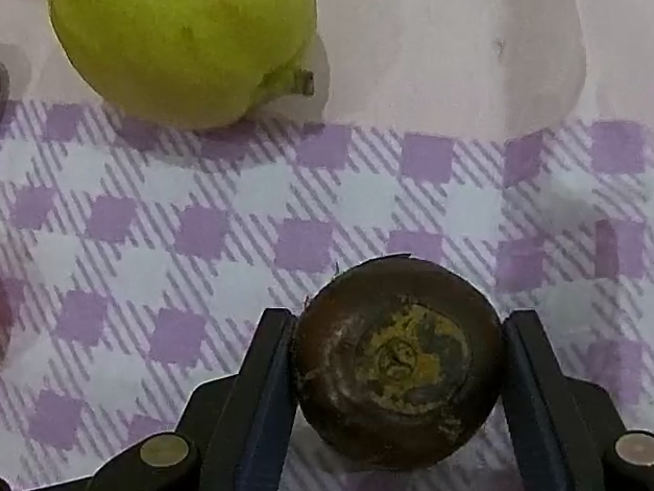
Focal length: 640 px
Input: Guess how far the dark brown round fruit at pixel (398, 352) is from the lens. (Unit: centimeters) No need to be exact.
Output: Roughly 10 cm from the viewpoint.
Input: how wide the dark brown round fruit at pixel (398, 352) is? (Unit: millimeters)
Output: roughly 37 mm
